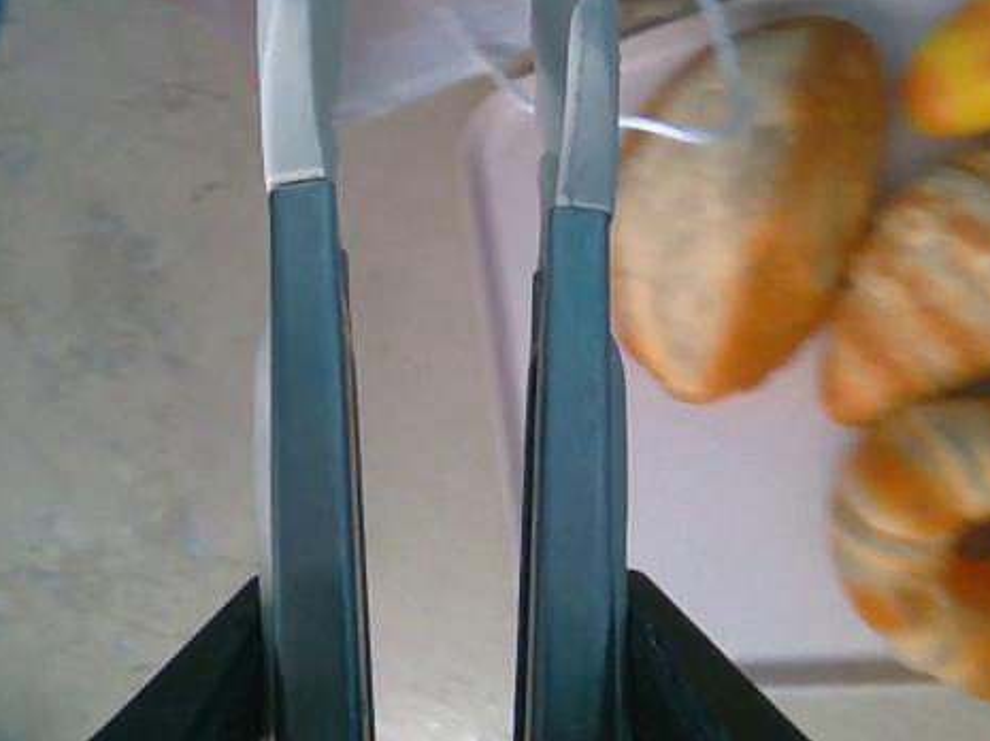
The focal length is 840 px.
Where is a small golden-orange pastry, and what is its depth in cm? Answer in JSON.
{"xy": [971, 503], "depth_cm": 24.0}
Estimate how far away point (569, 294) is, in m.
0.086
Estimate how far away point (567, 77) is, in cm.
9.6
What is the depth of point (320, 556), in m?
0.079
